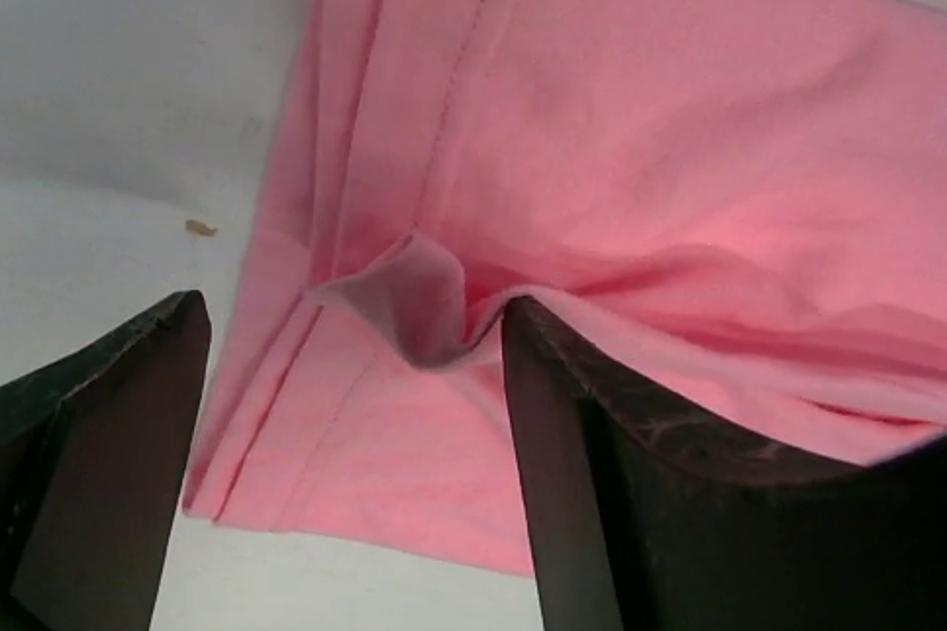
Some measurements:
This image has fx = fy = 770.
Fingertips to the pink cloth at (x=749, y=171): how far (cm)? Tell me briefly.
8.8 cm in a straight line.
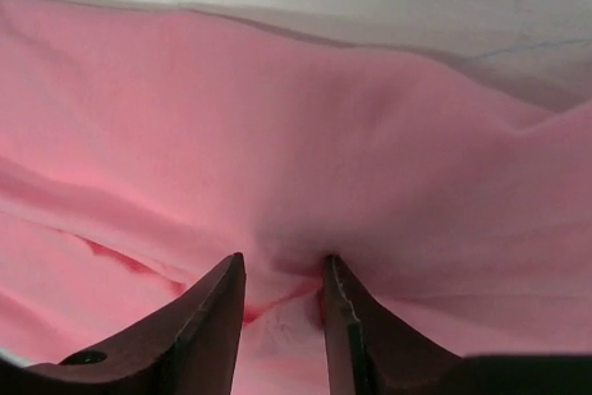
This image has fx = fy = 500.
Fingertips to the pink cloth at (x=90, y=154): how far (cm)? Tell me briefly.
10.1 cm in a straight line.
